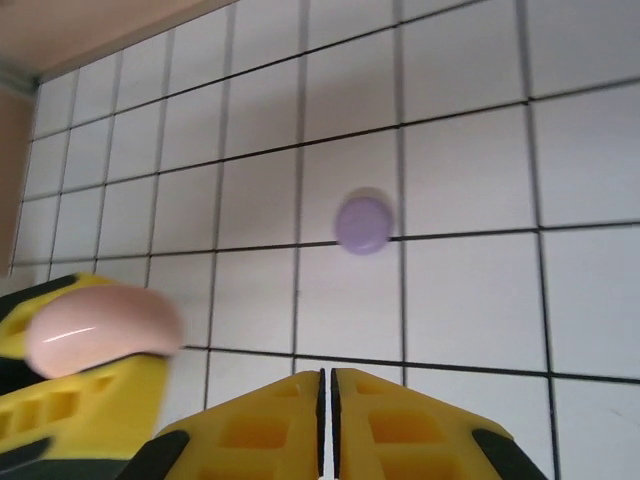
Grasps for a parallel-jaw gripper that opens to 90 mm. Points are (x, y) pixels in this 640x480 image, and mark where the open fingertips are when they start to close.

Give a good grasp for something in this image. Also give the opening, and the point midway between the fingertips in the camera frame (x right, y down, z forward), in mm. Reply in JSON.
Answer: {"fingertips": [[345, 263], [388, 191]], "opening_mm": 71, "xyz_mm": [40, -14, 337]}

